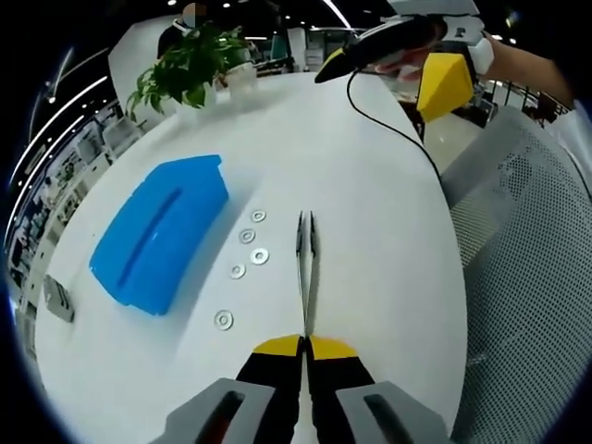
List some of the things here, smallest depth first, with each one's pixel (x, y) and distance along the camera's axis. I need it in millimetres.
metal washer: [224, 319]; 132 mm
metal washer: [238, 271]; 156 mm
metal washer: [259, 256]; 163 mm
blue plastic box: [141, 259]; 168 mm
metal washer: [247, 236]; 177 mm
metal washer: [259, 215]; 191 mm

